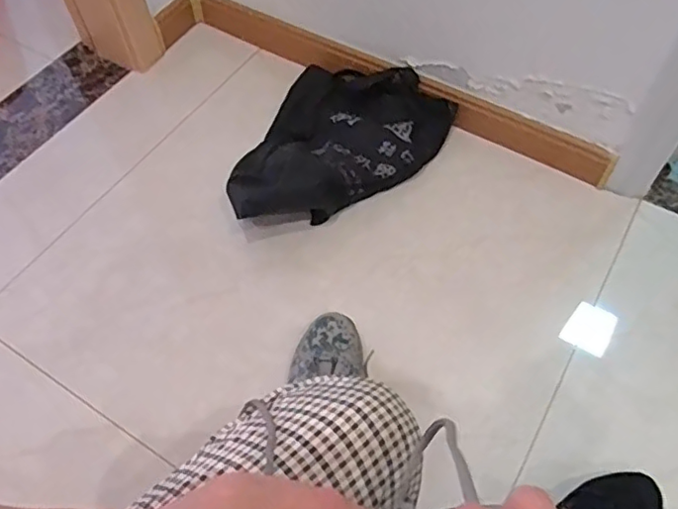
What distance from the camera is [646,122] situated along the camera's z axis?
0.907 metres

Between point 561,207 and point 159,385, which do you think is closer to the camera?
point 159,385

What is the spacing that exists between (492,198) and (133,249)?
0.613 metres

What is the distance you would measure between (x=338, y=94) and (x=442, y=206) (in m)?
0.290

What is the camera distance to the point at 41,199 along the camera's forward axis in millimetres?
1033

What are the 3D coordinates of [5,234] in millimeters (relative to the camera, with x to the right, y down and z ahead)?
(-569, -35, 1001)

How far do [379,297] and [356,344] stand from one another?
12.5 cm

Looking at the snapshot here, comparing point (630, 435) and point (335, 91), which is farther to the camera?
point (335, 91)

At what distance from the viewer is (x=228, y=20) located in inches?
49.61

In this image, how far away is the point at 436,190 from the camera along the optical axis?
101.3cm

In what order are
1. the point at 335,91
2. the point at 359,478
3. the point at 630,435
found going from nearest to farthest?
the point at 359,478, the point at 630,435, the point at 335,91

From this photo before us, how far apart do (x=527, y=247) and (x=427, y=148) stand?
0.244 metres

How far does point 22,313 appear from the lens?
0.925 meters

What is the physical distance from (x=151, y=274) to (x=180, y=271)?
47mm

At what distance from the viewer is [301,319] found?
35.72 inches

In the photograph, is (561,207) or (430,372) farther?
(561,207)

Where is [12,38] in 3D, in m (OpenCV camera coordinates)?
(-0.848, -0.562, 1.522)

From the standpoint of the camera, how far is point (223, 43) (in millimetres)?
1258

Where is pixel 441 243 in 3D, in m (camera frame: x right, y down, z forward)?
(0.168, -0.019, 0.958)

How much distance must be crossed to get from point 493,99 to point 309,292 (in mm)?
466

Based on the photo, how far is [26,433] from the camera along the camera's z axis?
83.0 cm

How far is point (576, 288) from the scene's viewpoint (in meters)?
0.913

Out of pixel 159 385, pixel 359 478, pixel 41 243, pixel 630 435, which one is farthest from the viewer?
pixel 41 243
